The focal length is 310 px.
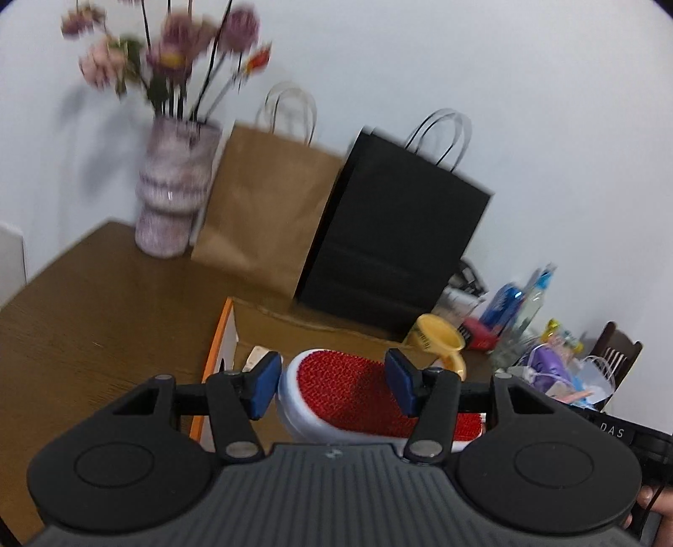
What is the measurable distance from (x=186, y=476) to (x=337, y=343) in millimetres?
387

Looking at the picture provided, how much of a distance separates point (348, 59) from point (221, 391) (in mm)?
585

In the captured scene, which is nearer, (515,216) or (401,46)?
(401,46)

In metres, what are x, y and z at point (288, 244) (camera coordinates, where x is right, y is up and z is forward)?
(-0.082, 0.063, 0.548)

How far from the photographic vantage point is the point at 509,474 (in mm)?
46

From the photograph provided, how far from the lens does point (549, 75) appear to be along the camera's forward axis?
483 millimetres

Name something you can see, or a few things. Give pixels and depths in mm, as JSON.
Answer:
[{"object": "wooden table", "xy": [93, 333], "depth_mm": 301}, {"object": "open cardboard box", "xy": [320, 333], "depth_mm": 417}]

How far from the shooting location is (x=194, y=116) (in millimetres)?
394

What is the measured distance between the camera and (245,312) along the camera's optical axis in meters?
0.388

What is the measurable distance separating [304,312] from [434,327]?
238mm

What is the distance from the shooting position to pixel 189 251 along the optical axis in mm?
560

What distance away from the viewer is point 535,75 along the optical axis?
0.485 meters

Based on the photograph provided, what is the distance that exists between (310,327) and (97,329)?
0.285m

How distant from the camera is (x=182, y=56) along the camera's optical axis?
286 mm

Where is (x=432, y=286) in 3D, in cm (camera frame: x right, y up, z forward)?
(18.5, -1.1, 58.0)

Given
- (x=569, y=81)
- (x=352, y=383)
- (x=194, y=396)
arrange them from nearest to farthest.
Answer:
(x=194, y=396) → (x=352, y=383) → (x=569, y=81)

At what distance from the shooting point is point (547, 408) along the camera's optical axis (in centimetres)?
6.9
